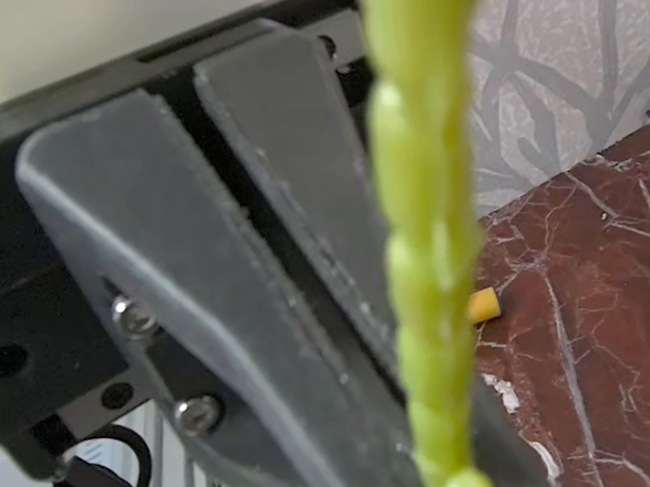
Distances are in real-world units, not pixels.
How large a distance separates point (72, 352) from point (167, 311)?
48 millimetres

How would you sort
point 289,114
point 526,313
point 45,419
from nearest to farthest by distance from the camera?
point 289,114
point 45,419
point 526,313

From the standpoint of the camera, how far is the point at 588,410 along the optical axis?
0.455 m

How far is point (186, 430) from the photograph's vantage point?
112 mm

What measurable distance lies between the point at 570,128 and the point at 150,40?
0.704m

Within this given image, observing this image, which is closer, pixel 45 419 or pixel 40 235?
pixel 40 235

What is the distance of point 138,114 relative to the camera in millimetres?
95

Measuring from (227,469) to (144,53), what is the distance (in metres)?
0.066

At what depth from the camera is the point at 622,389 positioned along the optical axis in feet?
1.483

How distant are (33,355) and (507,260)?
548 mm

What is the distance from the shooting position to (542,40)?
67.9cm

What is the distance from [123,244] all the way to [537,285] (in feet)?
1.775

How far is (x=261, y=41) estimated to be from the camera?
10.3 cm

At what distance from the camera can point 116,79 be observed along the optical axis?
0.107 meters

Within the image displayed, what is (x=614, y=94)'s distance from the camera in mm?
723

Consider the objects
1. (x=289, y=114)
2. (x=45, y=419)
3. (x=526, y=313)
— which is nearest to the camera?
(x=289, y=114)

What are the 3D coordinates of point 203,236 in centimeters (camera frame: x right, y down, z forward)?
(-1.4, -0.1, 8.1)

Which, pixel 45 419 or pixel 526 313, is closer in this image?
pixel 45 419

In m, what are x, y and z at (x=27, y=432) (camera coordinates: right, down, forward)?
(-0.052, 0.031, 0.131)

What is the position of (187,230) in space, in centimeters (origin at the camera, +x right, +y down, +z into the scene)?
(-1.6, -0.2, 8.2)

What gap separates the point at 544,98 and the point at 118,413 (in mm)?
675

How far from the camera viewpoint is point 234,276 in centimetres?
7.7
